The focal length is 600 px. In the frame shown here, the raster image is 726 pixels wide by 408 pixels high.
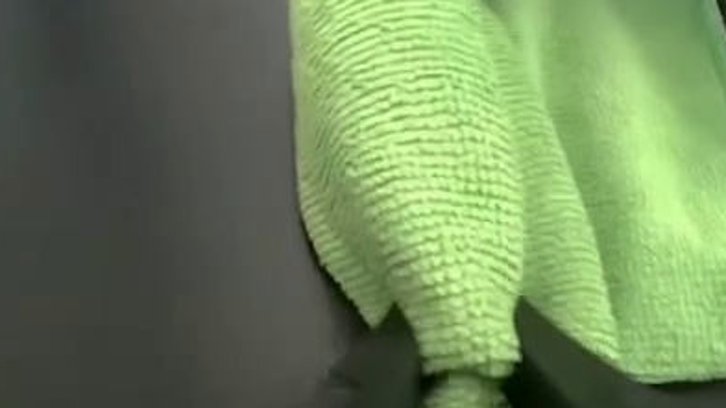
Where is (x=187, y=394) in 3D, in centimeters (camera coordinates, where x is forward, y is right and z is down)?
(10.1, -2.9, 3.2)

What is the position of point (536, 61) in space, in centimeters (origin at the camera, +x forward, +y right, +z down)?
(12.7, 3.8, -3.1)

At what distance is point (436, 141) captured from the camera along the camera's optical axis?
0.318ft

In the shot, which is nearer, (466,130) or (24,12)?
(466,130)

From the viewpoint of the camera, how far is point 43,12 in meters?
0.14

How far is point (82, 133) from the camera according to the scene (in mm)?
126

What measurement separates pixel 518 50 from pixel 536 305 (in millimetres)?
55

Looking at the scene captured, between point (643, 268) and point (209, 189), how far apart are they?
0.09m

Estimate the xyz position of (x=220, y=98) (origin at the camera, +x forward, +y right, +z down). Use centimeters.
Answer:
(13.2, -3.0, -2.3)

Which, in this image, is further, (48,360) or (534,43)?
(534,43)

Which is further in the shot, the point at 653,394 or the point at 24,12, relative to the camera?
the point at 24,12

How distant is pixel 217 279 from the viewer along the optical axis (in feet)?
0.37

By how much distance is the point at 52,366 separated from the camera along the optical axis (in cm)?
10.3

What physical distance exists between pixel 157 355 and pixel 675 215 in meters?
0.10

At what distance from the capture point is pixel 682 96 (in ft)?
0.42

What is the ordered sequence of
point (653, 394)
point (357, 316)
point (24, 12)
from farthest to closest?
point (24, 12), point (357, 316), point (653, 394)

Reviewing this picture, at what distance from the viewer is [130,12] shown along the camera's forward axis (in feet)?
0.47

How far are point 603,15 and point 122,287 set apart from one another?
11.7 cm

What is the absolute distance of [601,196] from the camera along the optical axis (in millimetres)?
115

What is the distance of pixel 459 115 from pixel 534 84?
0.03 metres

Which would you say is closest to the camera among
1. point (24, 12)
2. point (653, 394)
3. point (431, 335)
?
point (653, 394)

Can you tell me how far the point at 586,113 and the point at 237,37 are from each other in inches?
3.14

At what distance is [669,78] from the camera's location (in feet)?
0.43
